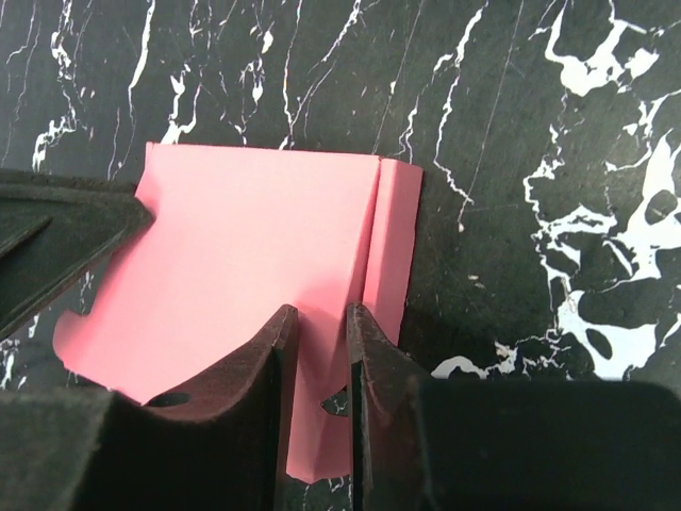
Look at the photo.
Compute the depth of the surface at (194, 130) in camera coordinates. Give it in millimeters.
Close to 235 millimeters.
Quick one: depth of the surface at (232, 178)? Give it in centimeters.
18 centimeters.
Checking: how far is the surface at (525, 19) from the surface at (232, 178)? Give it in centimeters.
Best guess: 12 centimeters.
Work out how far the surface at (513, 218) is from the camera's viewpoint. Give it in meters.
Looks like 0.15 meters.
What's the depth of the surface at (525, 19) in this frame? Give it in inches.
Maybe 6 inches.
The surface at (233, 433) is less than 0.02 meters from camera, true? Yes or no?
No.
